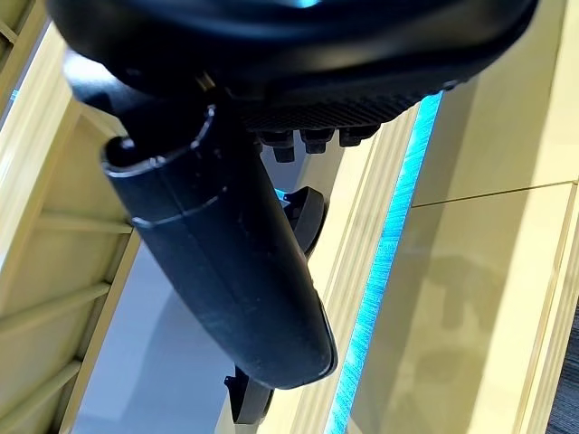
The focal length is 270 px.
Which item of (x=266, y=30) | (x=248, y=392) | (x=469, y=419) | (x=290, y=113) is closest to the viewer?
(x=266, y=30)

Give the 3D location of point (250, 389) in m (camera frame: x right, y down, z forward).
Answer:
(-0.054, 0.242, 0.398)

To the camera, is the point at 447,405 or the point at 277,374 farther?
the point at 447,405

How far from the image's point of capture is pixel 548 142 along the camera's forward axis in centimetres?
51.1

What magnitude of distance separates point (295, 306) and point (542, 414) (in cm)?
54.0

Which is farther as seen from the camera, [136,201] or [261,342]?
[261,342]

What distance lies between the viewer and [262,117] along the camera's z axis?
0.066 meters

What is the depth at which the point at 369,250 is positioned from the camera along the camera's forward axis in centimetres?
34.7

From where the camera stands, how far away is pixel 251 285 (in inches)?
2.62

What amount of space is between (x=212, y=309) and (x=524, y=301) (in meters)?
0.578

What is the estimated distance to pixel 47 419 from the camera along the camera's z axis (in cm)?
43.5

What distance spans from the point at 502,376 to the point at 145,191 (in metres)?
0.604

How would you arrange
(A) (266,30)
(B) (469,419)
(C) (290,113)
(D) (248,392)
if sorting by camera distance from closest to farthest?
(A) (266,30) < (C) (290,113) < (D) (248,392) < (B) (469,419)

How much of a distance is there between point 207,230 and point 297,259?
2.6 centimetres

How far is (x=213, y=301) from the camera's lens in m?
0.067

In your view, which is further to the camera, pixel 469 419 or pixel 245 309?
pixel 469 419

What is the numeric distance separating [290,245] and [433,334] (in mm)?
675

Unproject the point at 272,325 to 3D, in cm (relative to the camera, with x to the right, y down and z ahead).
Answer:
(-0.4, 2.8, 7.3)

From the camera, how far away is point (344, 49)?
0.152ft

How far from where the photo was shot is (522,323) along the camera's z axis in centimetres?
44.6

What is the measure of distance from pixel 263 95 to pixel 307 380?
8.4 centimetres

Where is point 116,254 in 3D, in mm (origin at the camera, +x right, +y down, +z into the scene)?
(-371, 68, 595)

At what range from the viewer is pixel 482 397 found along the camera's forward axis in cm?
46.2
